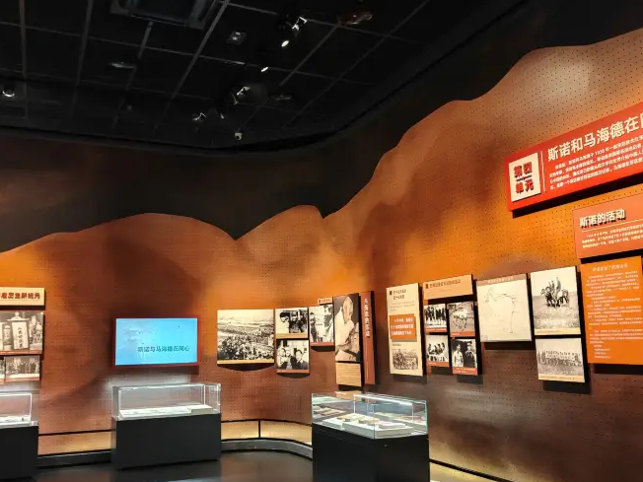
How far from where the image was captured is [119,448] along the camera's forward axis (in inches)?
279

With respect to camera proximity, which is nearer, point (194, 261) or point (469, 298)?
point (469, 298)

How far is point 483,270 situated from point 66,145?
20.4 ft

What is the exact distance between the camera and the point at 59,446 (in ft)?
25.3

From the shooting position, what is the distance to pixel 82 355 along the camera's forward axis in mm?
8023

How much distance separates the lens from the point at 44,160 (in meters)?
8.31

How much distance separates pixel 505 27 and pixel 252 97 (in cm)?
334

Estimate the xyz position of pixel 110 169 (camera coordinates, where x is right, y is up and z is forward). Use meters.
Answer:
(-3.15, 1.08, 8.67)

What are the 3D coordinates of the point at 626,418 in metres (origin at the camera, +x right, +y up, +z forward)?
(2.17, -1.27, 4.16)

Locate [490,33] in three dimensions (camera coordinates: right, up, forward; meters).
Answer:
(1.65, 2.03, 5.80)

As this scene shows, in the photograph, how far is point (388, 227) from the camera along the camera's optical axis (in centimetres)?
730

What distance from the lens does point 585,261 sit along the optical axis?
454 cm

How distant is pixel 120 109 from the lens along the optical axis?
786 centimetres

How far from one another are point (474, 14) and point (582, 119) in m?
1.84

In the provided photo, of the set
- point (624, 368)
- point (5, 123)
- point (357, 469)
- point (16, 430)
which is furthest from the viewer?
point (5, 123)

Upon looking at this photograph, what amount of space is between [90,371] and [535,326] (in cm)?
603

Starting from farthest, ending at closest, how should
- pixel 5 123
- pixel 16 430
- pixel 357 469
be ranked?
pixel 5 123 → pixel 16 430 → pixel 357 469

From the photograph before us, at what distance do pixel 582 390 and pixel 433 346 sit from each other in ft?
6.29

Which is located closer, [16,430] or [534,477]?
[534,477]

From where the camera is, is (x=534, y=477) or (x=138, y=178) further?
(x=138, y=178)

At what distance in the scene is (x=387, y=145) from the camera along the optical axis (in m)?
7.46

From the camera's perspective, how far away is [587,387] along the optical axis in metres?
4.46

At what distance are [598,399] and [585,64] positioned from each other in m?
2.62
